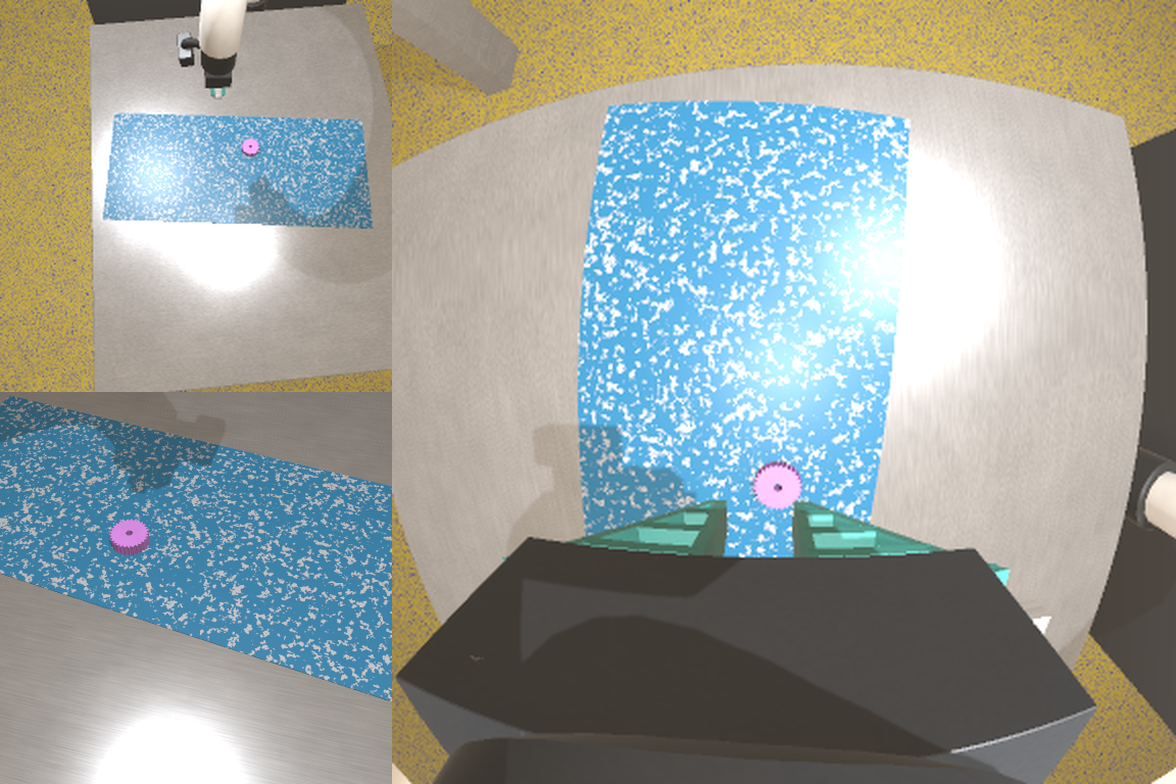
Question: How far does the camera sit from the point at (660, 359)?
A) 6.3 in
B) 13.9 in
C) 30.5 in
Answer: B)

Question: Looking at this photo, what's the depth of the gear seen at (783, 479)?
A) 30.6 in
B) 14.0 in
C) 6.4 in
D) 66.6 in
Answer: B)

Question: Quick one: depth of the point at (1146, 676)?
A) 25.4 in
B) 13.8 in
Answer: B)

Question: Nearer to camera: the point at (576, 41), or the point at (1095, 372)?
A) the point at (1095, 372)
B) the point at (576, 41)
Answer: A)

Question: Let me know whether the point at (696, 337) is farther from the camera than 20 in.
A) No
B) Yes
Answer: A)

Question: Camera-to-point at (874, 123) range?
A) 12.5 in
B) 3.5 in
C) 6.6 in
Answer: A)

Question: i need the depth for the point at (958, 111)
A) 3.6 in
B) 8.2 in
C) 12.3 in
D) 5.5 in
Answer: C)

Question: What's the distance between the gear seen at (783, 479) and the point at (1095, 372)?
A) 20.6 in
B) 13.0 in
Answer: B)

